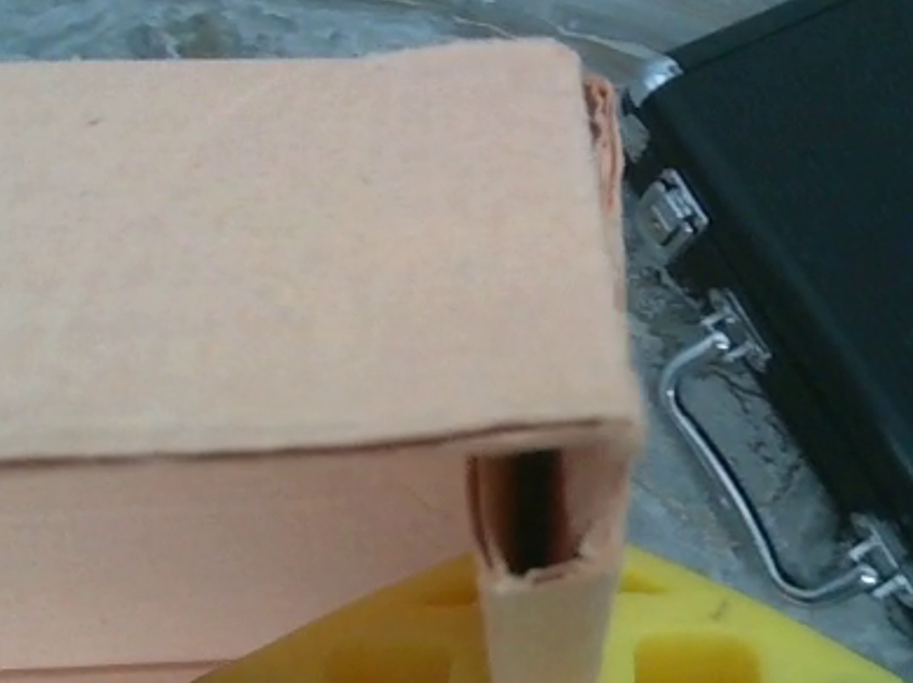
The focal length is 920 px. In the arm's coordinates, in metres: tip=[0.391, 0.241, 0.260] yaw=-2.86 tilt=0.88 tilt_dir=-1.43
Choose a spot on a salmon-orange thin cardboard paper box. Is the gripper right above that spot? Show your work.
Salmon-orange thin cardboard paper box: pixel (296, 307)
Spot straight below the gripper: (540, 597)
Offset right in the picture ≈ -0.021 m
Offset up in the picture ≈ 0.010 m
Picture right, in the arm's axes = (cos(yaw), sin(yaw)) = (cos(-2.86), sin(-2.86)) = (-0.961, -0.278)
Picture up, in the arm's axes = (-sin(yaw), cos(yaw)) = (0.278, -0.961)
Move = offset right · picture right + offset up · picture up = -0.021 · (-0.961, -0.278) + 0.010 · (0.278, -0.961) = (0.023, -0.004) m
Goal = tip + move = (0.391, 0.241) + (0.023, -0.004) = (0.414, 0.237) m
Length of the move = √(0.023² + (-0.004)²) = 0.023 m
Lined up (within 0.02 m)? 0.023 ≥ 0.02, so no
